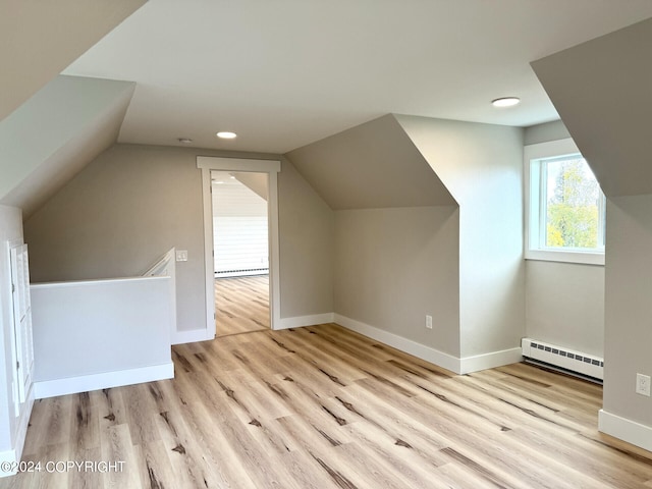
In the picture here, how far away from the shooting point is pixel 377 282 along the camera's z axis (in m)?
4.88

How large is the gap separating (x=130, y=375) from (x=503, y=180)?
11.9 feet

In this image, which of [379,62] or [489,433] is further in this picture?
[489,433]

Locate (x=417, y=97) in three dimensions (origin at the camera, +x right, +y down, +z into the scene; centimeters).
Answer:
(61, -99, 293)

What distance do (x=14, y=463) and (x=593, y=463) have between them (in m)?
3.16

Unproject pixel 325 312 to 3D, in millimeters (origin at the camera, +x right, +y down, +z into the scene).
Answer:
(-7, 887, 5738)

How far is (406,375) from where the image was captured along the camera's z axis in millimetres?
3801

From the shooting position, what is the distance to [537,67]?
2291 millimetres

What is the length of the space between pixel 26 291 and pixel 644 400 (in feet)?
13.2

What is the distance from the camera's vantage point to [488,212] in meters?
3.88

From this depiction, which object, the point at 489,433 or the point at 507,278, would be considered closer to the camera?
the point at 489,433

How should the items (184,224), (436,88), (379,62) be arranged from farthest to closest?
(184,224) → (436,88) → (379,62)

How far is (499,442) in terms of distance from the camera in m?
2.64

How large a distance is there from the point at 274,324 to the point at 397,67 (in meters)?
3.74

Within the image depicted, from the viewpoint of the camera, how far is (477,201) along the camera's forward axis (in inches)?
150

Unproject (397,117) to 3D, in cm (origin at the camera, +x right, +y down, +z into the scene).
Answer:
(56, -99, 340)

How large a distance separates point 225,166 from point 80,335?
2.36 m

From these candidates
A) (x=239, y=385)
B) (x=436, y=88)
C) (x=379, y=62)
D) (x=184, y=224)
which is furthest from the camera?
(x=184, y=224)

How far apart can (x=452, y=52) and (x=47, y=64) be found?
1.72m

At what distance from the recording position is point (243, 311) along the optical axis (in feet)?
21.4

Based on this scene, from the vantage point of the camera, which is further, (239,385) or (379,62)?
(239,385)

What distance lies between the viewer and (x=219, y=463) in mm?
2457

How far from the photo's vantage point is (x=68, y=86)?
7.66ft
